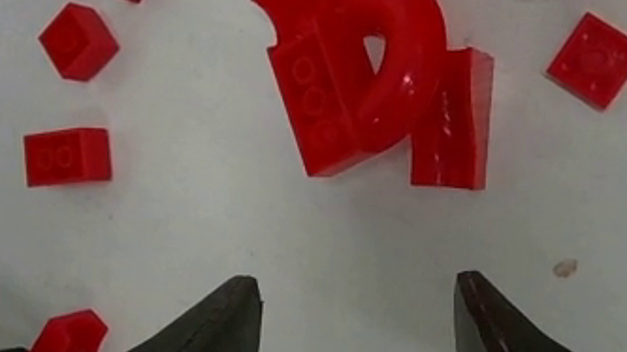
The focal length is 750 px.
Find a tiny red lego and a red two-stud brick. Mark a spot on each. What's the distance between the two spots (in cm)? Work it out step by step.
Tiny red lego: at (597, 57), depth ≈ 16.4 cm
Red two-stud brick: at (70, 155), depth ≈ 21.4 cm
Difference across the image ≈ 13.9 cm
Depth difference = 21.4 - 16.4 = 5.0 cm
Straight-line distance = √(difference across the image² + depth difference²) = √(13.9² + 5.0²) = 14.8 cm
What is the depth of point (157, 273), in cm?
21.7
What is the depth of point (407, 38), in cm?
16.7
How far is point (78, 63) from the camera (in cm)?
21.3
